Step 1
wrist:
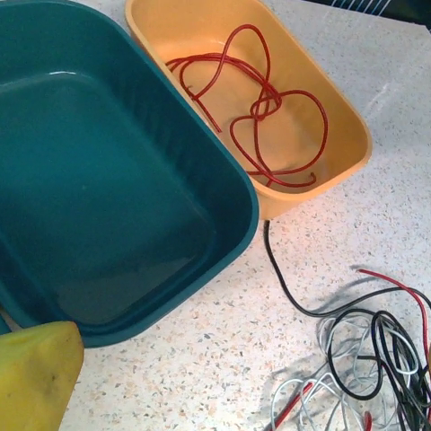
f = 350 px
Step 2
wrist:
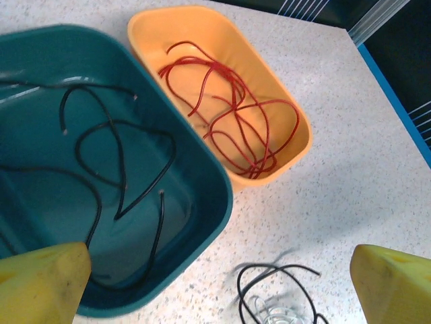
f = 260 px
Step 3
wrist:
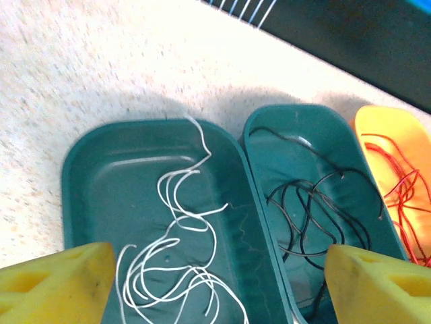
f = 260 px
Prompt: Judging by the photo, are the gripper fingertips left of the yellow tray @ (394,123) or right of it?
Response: left

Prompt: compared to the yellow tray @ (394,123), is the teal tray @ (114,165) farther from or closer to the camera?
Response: closer

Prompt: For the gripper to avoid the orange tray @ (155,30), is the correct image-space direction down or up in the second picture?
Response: down

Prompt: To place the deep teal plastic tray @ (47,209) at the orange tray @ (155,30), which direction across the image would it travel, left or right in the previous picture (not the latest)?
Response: right

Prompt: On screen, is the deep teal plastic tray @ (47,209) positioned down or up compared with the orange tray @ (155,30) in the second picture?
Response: down

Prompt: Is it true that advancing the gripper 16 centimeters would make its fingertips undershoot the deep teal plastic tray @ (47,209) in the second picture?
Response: No.

